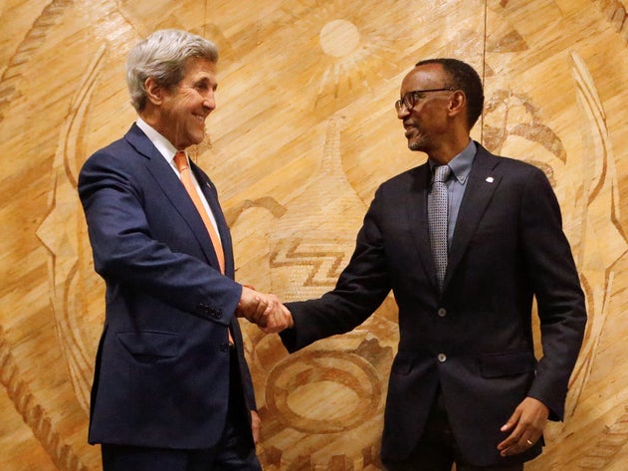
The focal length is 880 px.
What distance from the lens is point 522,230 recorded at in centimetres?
261

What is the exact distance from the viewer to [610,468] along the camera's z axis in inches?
130

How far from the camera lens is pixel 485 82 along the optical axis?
3.37 meters

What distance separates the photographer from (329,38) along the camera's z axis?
11.3ft

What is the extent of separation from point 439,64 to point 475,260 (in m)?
0.69

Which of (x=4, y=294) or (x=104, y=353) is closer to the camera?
(x=104, y=353)

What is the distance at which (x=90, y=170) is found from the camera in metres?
2.47

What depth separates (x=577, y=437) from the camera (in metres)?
3.32

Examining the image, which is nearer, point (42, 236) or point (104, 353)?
point (104, 353)

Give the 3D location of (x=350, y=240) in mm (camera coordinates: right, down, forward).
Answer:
(143, 19, 3412)

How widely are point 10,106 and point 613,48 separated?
2360mm

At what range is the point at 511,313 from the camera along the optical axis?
2.59 meters

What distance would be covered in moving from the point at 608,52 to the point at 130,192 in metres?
1.98

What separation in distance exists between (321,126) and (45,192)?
1.11 m

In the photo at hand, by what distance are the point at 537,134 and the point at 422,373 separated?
48.0 inches

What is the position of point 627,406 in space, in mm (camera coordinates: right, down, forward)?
(1187, 648, 3306)

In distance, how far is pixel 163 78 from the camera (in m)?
2.63

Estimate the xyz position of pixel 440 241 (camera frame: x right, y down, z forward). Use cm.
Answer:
(39, 2, 268)

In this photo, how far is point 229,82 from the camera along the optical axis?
11.3ft

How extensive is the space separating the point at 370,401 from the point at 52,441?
1254mm

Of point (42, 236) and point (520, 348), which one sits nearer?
point (520, 348)
